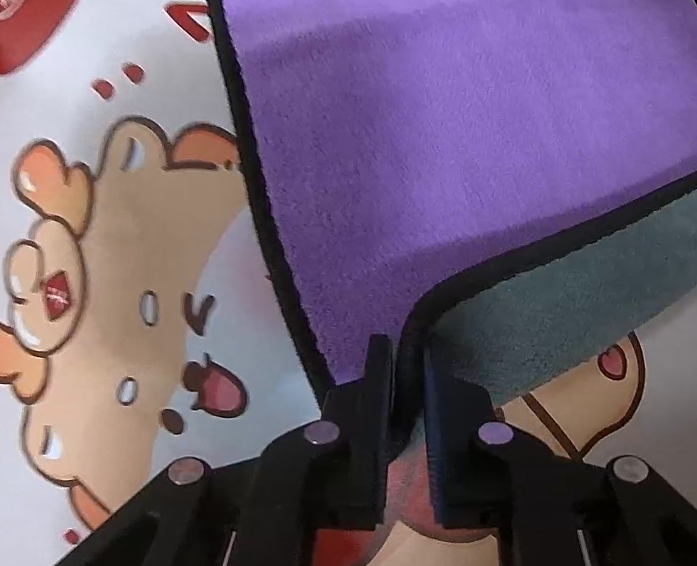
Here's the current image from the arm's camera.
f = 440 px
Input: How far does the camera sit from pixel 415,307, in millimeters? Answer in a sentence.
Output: The camera is 137 mm from pixel 415,307.
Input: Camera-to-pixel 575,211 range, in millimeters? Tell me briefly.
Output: Roughly 154 mm.
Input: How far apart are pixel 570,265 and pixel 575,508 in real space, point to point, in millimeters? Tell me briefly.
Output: Approximately 102 mm.
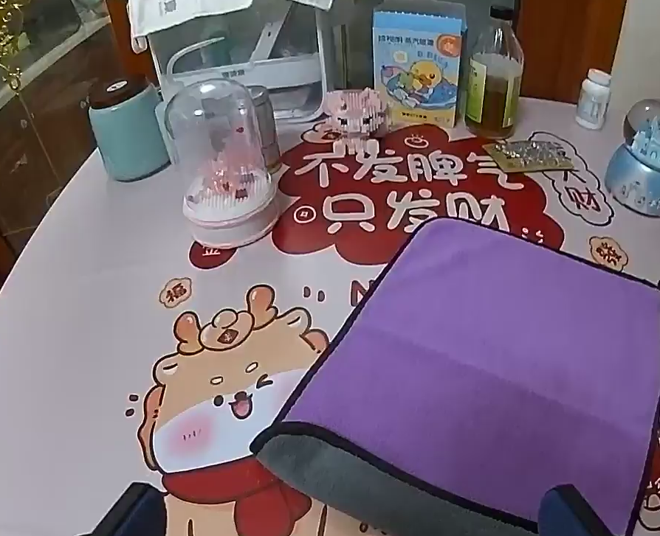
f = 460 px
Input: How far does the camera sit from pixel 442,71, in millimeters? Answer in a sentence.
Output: The camera is 590 mm from pixel 442,71.
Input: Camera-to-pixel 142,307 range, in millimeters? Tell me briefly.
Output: Roughly 440 mm.
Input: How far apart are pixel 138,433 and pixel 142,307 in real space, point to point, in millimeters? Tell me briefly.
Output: Approximately 142 mm.
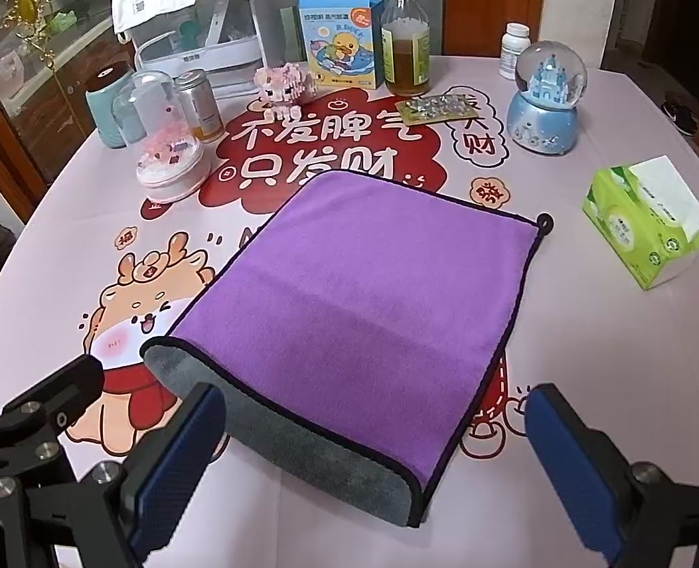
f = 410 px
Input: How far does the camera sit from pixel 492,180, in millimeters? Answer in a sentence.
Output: The camera is 474 mm from pixel 492,180.
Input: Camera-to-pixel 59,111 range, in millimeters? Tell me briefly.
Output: Roughly 1193 mm.
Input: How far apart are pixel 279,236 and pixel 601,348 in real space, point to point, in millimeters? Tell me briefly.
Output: Approximately 359 mm.
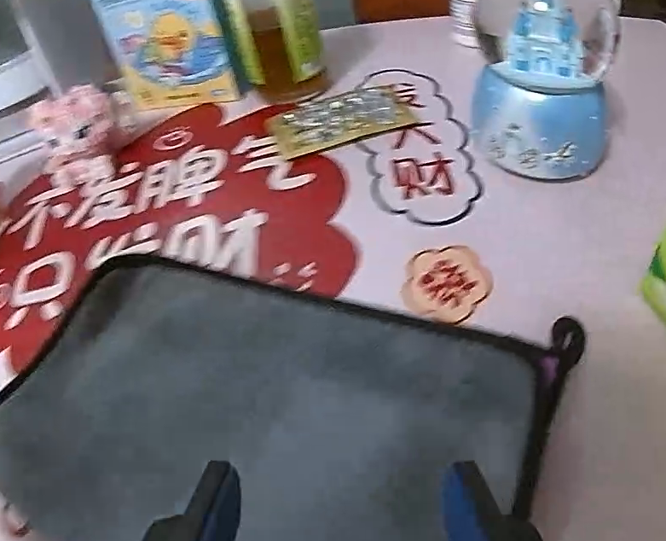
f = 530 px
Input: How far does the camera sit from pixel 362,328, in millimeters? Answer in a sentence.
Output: The camera is 280 mm from pixel 362,328.
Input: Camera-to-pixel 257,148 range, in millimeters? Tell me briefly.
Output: Roughly 428 mm.
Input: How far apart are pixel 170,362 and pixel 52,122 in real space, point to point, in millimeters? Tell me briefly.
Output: Approximately 273 mm.
